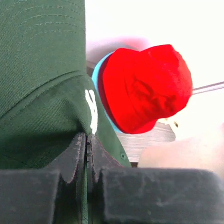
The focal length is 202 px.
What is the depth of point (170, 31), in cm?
48.9
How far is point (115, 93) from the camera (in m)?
0.458
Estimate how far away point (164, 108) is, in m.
0.433
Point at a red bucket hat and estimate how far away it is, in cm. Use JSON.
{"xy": [146, 86], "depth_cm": 42.0}
